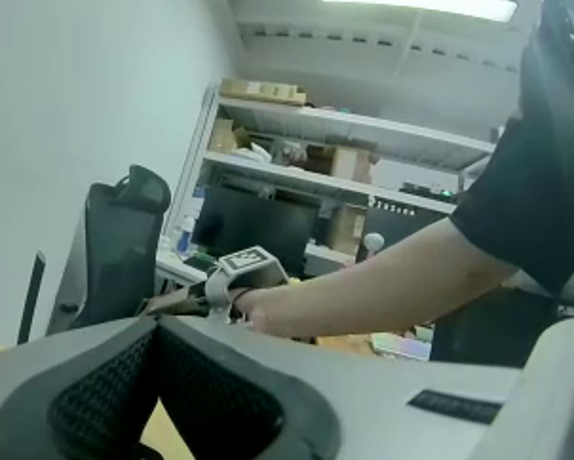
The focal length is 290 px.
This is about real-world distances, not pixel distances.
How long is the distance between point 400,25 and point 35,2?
2523mm

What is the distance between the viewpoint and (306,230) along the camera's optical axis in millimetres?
1582

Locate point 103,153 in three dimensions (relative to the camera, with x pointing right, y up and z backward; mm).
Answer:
(-566, 236, -756)

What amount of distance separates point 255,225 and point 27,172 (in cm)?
118.6

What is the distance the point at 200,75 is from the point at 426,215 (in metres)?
1.570

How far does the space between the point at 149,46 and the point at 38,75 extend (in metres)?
0.810

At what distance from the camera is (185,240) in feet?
5.259

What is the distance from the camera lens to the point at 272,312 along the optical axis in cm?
34.8

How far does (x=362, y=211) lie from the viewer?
1.912m

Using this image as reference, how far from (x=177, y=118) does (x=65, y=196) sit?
3.607 ft

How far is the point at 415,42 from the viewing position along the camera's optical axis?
2401 millimetres

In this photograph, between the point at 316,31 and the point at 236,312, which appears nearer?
the point at 236,312

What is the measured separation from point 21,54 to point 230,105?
1635mm

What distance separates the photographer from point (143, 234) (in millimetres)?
1106

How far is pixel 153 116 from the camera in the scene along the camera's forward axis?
127.9 centimetres

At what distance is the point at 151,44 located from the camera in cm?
106.2

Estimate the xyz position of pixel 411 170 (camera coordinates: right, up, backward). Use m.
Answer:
(1.042, 0.453, -2.475)

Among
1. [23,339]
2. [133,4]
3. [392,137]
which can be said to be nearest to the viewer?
[23,339]

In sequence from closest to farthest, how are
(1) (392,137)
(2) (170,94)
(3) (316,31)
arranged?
(2) (170,94) → (1) (392,137) → (3) (316,31)

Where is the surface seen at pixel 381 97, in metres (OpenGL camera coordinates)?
(0.971, 1.205, -2.744)

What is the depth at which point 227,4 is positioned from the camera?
1.849 m

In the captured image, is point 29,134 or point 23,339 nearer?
point 23,339

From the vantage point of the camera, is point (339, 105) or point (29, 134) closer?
point (29, 134)
